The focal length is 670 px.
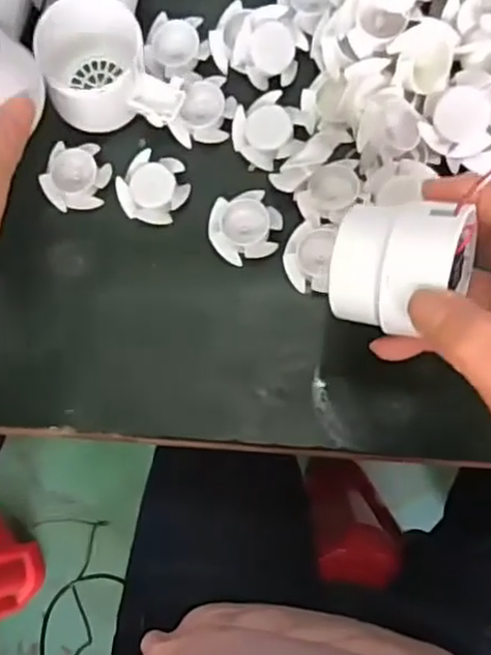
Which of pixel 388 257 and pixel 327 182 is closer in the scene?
pixel 388 257

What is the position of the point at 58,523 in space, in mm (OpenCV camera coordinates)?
(-305, 319, 1044)

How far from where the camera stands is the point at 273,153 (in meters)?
0.405

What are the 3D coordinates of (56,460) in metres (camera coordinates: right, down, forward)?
(-0.319, 0.225, 1.092)

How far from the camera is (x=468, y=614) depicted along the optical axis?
496 millimetres

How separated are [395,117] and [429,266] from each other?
0.157 metres

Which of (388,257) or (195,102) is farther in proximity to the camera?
(195,102)

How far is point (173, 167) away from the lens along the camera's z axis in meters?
0.405

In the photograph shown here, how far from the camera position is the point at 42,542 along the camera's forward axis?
3.411 ft

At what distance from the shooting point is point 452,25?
1.288 ft

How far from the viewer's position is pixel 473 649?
487 millimetres

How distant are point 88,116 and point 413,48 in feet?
0.600

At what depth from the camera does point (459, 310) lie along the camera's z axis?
0.820 ft

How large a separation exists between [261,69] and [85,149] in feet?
0.365

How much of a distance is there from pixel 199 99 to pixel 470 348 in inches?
9.63

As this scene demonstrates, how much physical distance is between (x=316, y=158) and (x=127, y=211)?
0.112m

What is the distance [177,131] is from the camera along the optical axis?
16.30 inches

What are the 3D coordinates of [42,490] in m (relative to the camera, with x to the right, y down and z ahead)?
(-0.344, 0.277, 1.090)

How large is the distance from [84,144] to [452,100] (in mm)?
205

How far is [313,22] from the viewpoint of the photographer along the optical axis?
417 mm
